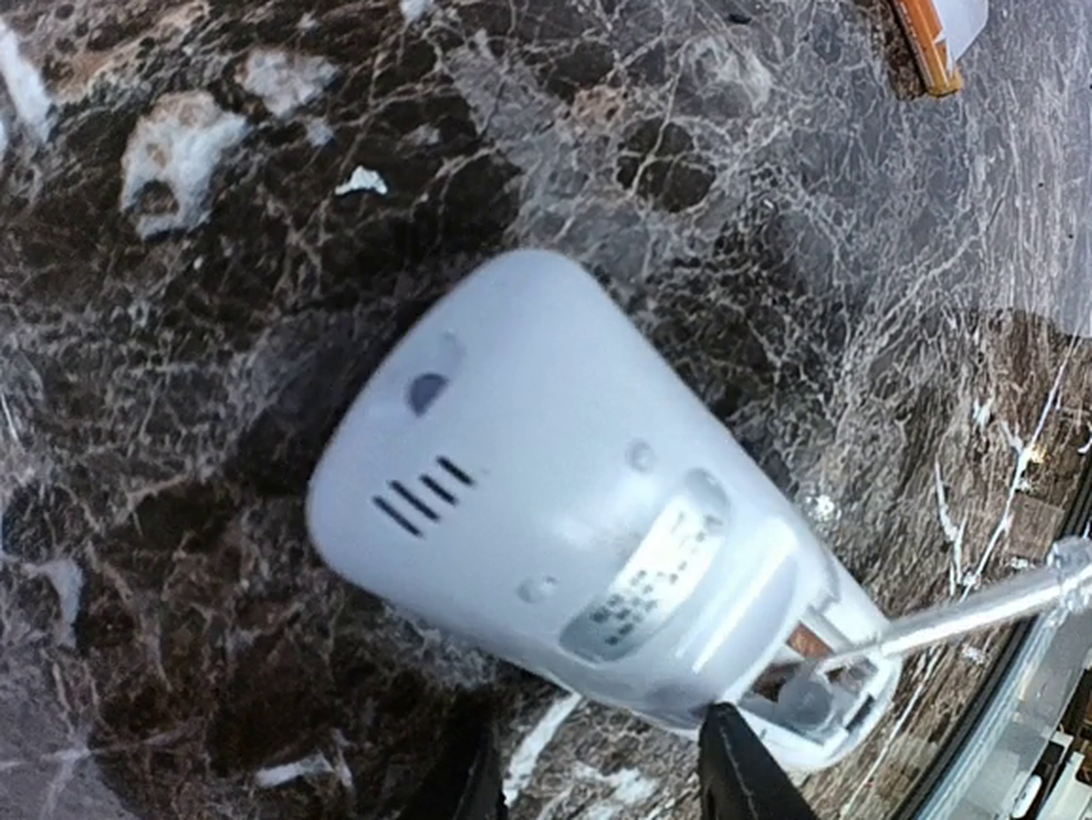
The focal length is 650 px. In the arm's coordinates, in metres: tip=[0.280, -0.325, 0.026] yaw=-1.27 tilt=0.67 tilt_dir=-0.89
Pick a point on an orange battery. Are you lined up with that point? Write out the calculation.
Orange battery: pixel (941, 78)
Going straight down, the gripper lands at: (561, 698)
Offset right in the image ≈ 0.111 m
Offset up in the image ≈ 0.121 m
Image right, in the arm's axes = (cos(yaw), sin(yaw)) = (cos(-1.27), sin(-1.27)) = (0.296, -0.955)
Image up, in the arm's axes = (-sin(yaw), cos(yaw)) = (0.955, 0.296)
Move = offset right × image right + offset up × image up = 0.111 × (0.296, -0.955) + 0.121 × (0.955, 0.296) = (0.148, -0.070) m
Target = tip + move = (0.280, -0.325) + (0.148, -0.070) = (0.428, -0.395) m
Length of the move = √(0.148² + (-0.070)²) = 0.164 m
Lined up (within 0.02 m)? 0.164 ≥ 0.02, so no
